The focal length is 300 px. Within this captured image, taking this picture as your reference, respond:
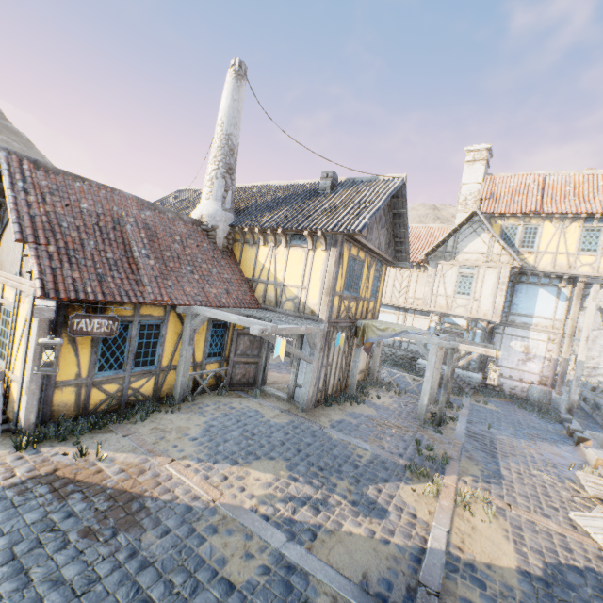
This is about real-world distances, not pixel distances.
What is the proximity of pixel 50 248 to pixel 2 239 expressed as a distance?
2464 mm

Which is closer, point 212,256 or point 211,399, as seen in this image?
point 211,399

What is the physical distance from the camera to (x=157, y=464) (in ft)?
19.5

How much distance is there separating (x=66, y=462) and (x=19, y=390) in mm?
1905

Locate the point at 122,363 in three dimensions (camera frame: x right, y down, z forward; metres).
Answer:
(-4.48, 1.54, 7.53)

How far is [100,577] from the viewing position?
3686 mm

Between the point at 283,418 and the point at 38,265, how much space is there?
6.97m

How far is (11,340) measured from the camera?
6527mm

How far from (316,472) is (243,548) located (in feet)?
8.14

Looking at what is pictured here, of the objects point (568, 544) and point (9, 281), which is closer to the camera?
point (568, 544)

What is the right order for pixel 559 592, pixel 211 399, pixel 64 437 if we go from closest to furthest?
pixel 559 592 → pixel 64 437 → pixel 211 399

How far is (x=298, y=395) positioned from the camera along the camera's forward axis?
1025 centimetres

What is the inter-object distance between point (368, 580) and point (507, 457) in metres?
7.07

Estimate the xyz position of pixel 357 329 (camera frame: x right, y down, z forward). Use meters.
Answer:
(2.26, 1.12, 12.14)

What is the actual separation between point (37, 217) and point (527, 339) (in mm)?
20778

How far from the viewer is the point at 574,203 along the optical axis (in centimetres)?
1544

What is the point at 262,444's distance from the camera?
7.39 metres

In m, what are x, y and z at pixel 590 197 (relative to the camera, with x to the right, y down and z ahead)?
(14.82, -5.34, 15.48)

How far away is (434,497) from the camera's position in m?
6.41

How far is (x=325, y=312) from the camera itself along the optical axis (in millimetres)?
9836

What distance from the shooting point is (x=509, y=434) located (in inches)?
429

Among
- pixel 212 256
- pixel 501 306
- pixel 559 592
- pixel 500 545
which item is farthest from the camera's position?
pixel 501 306

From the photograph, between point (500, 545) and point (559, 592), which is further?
point (500, 545)
